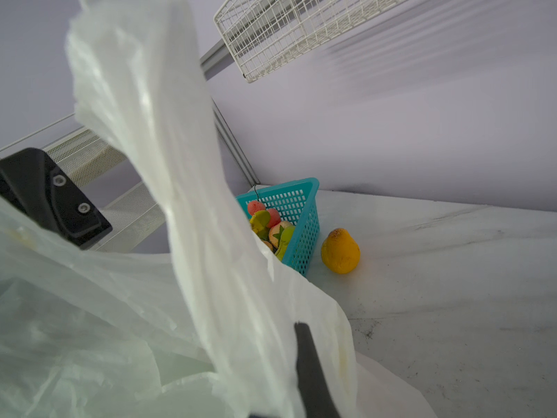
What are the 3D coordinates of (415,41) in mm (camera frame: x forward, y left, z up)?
(310, -192, 218)

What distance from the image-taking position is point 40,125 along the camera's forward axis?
1.861 ft

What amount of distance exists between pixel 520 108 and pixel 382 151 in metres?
0.205

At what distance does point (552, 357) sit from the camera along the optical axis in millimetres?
213

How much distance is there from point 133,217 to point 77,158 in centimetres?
19.2

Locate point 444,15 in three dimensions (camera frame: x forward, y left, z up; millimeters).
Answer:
(273, -207, 226)

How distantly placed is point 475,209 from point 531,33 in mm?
225

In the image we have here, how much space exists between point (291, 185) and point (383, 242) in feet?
0.697

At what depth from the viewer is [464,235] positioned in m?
0.341

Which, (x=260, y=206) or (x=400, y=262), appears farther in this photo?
(x=260, y=206)

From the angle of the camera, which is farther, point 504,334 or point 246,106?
point 246,106

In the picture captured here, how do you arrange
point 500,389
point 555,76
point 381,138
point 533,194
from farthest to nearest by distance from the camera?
point 381,138, point 533,194, point 555,76, point 500,389

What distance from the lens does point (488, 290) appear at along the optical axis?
278 mm

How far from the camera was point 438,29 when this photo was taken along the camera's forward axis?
11.23 inches

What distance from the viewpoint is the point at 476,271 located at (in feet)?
0.979

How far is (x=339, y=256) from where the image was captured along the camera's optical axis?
1.215 ft

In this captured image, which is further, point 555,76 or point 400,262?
point 400,262

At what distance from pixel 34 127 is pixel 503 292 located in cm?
91.7

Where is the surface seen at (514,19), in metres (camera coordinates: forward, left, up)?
(0.237, -0.259, 0.194)

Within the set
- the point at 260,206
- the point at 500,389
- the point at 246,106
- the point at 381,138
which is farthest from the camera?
the point at 246,106

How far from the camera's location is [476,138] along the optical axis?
1.086 feet

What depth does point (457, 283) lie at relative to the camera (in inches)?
11.81
